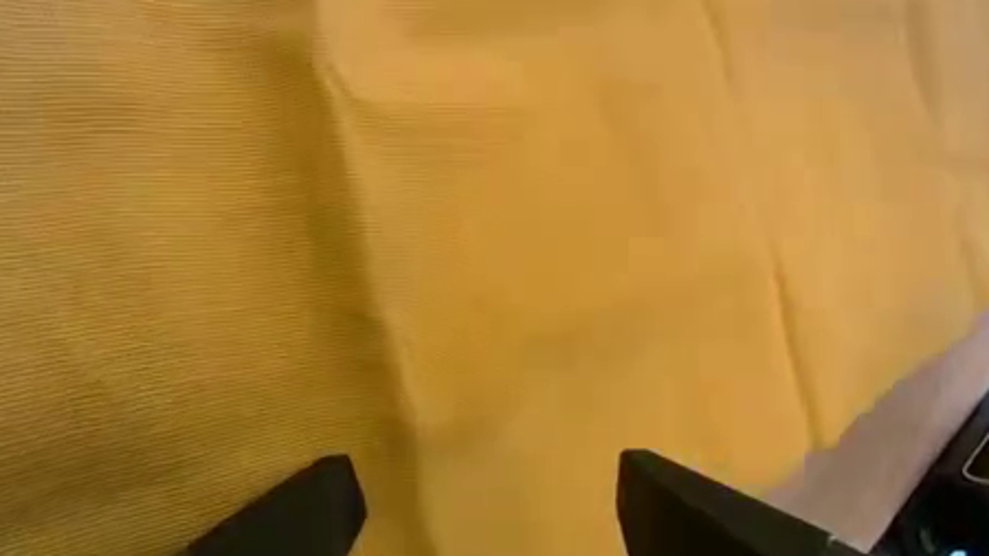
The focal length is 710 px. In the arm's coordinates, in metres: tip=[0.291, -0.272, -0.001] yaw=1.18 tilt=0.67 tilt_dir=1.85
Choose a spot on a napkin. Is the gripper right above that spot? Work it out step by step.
Napkin: pixel (154, 242)
Spot straight below the gripper: (421, 471)
Offset right in the image: about -0.046 m
Offset up in the image: about 0.036 m
Image right, in the arm's axes = (cos(yaw), sin(yaw)) = (cos(1.18), sin(1.18)) = (0.381, 0.925)
Image up, in the arm's axes = (-sin(yaw), cos(yaw)) = (-0.925, 0.381)
Move = offset right * image right + offset up * image up = -0.046 * (0.381, 0.925) + 0.036 * (-0.925, 0.381) = (-0.051, -0.029) m
New position = tip + move = (0.291, -0.272) + (-0.051, -0.029) = (0.240, -0.301) m
Length of the move = sqrt((-0.051)^2 + (-0.029)^2) = 0.059 m
Lined up (within 0.02 m)? 0.059 >= 0.02, so no
